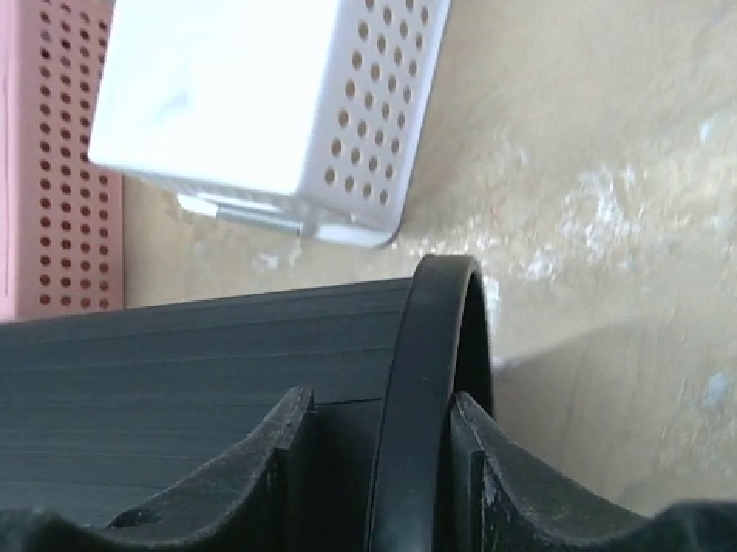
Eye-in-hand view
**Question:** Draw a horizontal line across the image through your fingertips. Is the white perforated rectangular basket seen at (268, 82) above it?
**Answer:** Yes

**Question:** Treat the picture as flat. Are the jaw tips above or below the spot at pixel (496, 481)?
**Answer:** Above

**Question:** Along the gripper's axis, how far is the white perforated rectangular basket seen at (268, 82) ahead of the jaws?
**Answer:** 8.3 inches

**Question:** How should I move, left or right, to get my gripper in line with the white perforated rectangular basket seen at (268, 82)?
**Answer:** Left

